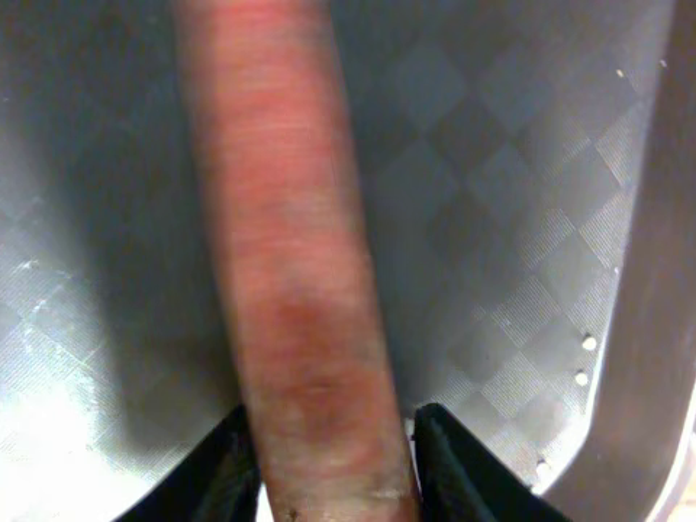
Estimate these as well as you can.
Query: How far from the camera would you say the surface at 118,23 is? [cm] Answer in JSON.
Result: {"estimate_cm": 7.4}
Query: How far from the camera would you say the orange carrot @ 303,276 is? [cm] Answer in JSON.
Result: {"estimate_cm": 7.1}
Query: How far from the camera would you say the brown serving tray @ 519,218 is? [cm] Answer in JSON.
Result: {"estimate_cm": 9.5}
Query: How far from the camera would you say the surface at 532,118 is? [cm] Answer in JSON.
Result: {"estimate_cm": 9.1}
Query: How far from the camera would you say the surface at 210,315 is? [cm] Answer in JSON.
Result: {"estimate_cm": 8.9}
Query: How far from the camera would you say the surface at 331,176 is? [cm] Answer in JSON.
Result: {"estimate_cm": 7.3}
